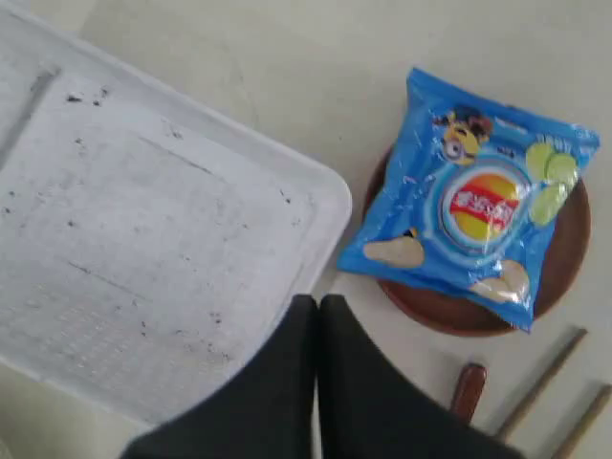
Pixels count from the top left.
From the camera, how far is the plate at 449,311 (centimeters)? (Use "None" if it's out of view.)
30.5 centimeters.
